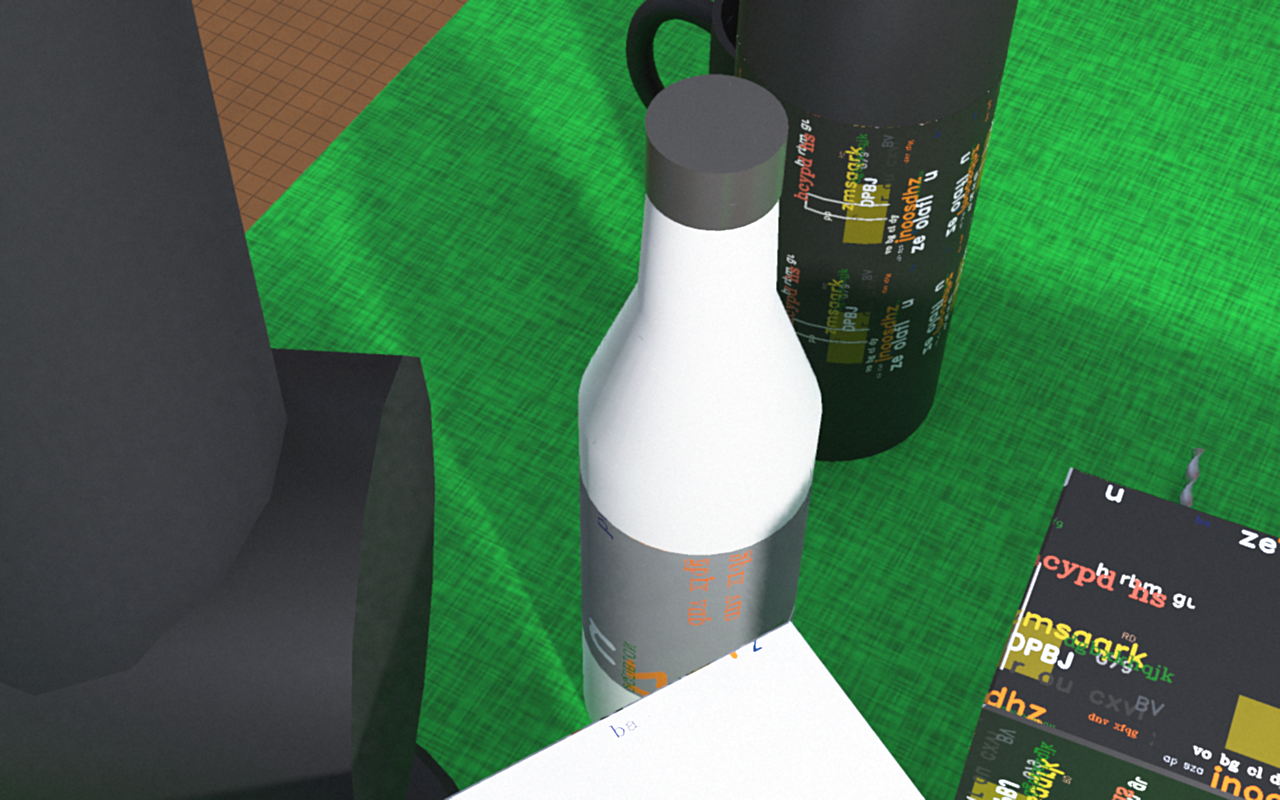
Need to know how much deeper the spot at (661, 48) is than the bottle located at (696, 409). about 320 mm
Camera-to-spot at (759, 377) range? about 446 mm
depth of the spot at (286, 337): about 670 mm
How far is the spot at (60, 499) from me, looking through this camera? about 293 mm
